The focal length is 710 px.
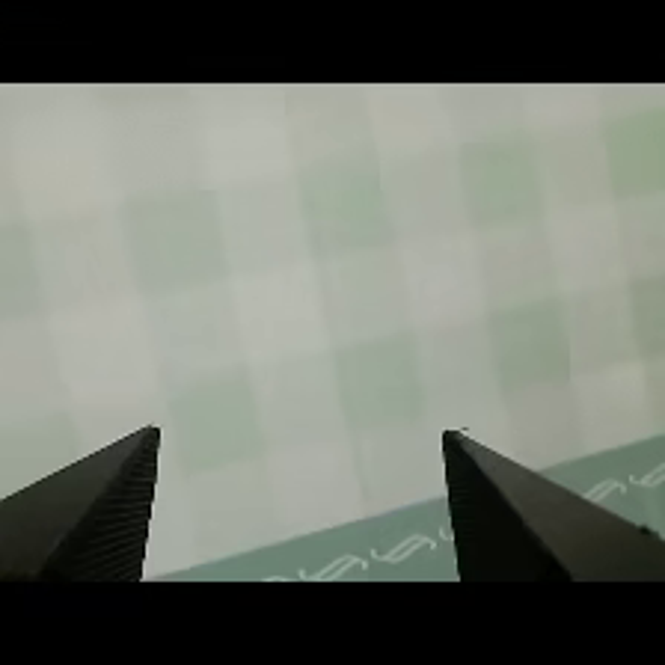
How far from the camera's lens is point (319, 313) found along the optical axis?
0.324m

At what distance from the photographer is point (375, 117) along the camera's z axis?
0.326 meters

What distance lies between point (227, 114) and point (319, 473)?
0.542 feet

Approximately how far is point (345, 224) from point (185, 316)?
0.084 metres

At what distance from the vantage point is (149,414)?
30.8 cm

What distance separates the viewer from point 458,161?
33.6 cm

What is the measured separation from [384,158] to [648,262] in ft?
0.486

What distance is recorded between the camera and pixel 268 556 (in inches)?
12.64

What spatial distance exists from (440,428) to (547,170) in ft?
0.446

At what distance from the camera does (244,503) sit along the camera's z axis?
318 mm

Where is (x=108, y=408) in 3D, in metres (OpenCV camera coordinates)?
(-0.086, 0.027, 0.304)

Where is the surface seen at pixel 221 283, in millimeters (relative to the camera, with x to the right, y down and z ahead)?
(-39, -27, 313)

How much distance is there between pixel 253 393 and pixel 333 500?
62mm

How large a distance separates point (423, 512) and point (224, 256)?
0.495ft

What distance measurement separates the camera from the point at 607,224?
355 millimetres

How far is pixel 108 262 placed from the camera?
302 millimetres

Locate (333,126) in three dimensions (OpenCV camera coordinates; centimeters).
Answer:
(1.1, -9.9, 32.2)

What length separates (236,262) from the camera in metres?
0.314
